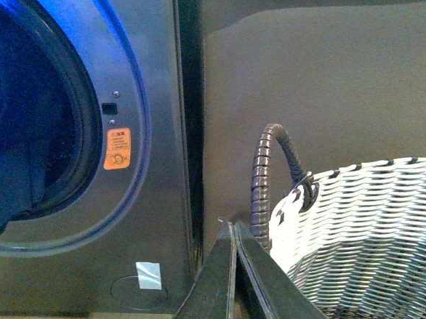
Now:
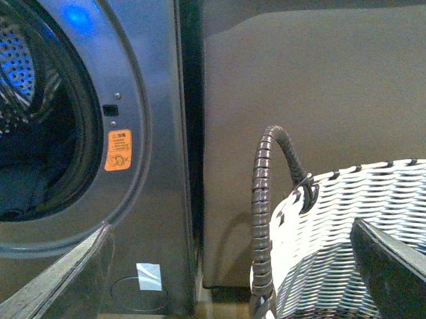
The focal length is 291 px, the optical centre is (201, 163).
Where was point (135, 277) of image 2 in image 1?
[135, 276]
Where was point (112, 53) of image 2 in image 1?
[111, 51]
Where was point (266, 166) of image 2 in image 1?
[265, 164]
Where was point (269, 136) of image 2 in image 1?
[268, 134]
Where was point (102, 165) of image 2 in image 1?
[101, 163]
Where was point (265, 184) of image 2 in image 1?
[265, 183]
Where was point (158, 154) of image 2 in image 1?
[158, 153]
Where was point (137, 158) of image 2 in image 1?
[136, 156]
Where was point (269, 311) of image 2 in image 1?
moved
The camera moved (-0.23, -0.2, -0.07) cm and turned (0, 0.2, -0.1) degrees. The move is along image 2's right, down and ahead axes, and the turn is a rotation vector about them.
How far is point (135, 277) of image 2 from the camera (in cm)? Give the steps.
Match in image 1: (135, 276)
Lens distortion: small
With the camera's turn undone = (135, 276) rotated by (0, -0.2, 0.1) degrees = (134, 276)
Shift in x = 134 - 135 = -1 px, too small to triangulate
Depth by eye ~ 52.3 cm
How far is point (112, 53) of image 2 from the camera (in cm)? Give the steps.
Match in image 1: (111, 51)
Lens distortion: small
With the camera's turn undone = (111, 51) rotated by (0, -0.2, 0.1) degrees = (110, 51)
Shift in x = 110 - 112 = -2 px, too small to triangulate
Depth by eye ~ 32.5 cm
